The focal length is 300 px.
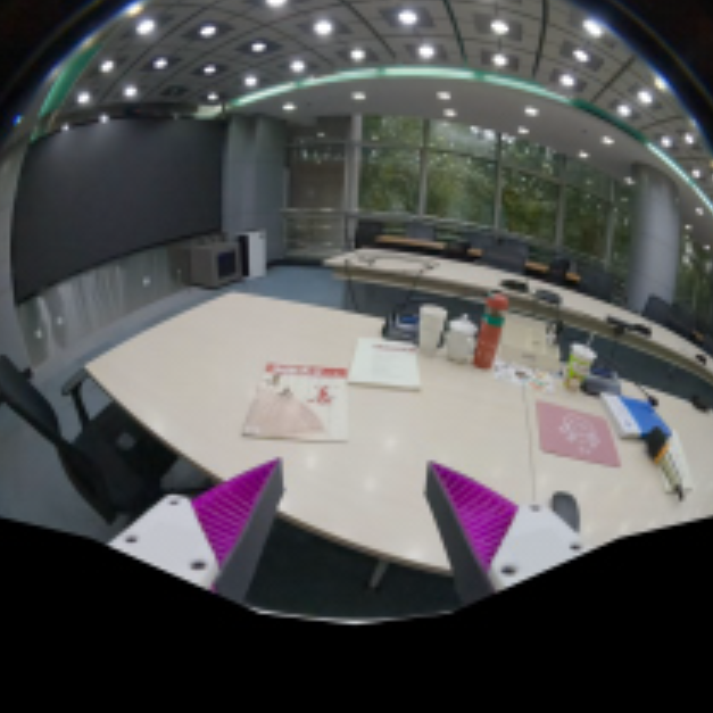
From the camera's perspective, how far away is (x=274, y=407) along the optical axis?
638 mm

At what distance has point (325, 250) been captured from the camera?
5.391m

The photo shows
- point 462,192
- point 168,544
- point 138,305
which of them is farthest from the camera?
point 462,192

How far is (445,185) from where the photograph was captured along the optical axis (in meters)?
4.426

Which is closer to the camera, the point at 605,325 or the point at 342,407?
the point at 342,407

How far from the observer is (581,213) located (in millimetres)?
3719

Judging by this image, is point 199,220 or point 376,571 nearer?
point 376,571

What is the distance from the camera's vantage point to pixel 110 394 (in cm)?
62.8

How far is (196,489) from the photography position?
112.5 centimetres

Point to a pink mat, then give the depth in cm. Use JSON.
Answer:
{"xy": [578, 428], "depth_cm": 59.5}

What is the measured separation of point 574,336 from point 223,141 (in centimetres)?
533.4

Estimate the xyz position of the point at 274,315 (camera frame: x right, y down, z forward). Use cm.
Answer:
(-32.4, -16.2, 114.8)

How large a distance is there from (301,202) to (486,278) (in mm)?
4380

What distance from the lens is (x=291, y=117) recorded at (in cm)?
405.9

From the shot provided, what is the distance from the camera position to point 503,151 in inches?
150.27

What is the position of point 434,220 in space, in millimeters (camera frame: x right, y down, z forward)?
(1359, -2357, 4664)

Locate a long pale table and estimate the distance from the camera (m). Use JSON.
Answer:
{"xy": [179, 366], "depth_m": 0.769}

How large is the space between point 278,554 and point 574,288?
13.451 ft

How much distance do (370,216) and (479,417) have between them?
5039 mm
